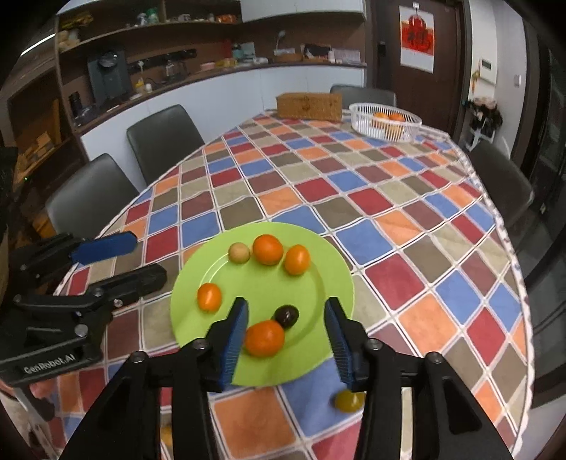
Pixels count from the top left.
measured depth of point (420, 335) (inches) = 8.1
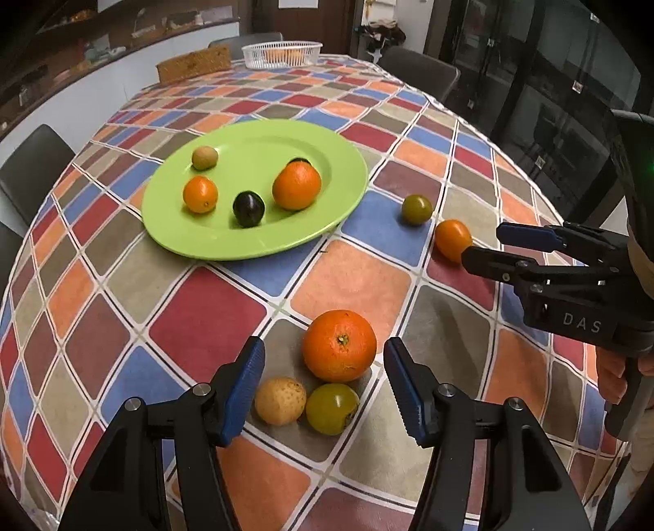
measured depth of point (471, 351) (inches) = 6.1
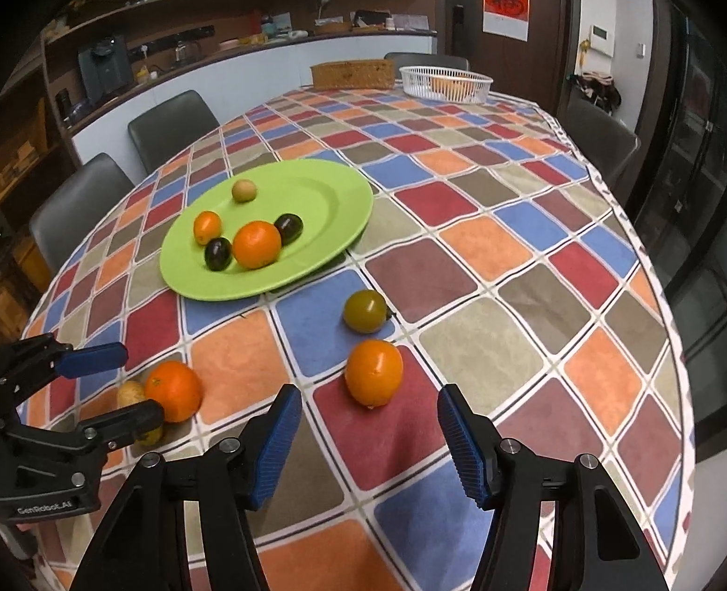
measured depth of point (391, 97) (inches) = 24.8
